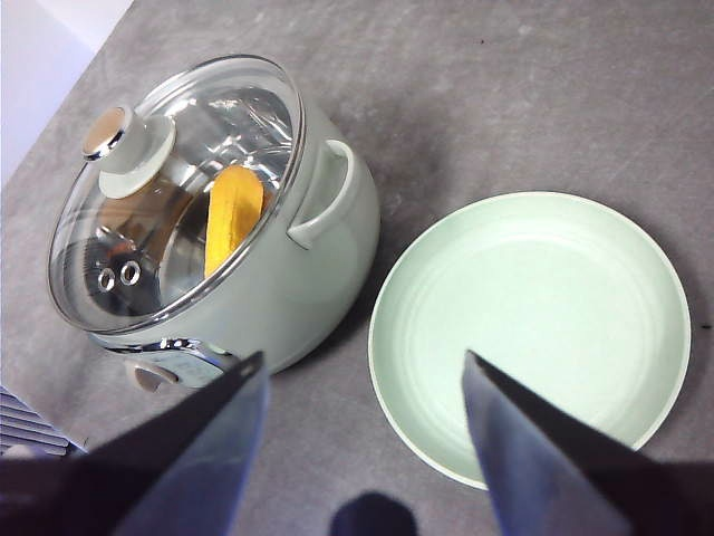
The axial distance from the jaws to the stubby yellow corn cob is 29.3 cm.
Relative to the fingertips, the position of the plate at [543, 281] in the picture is higher.
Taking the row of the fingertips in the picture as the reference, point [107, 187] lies above it.
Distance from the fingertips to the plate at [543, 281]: 24.9 cm.
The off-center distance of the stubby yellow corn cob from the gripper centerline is 10.5 cm to the left.
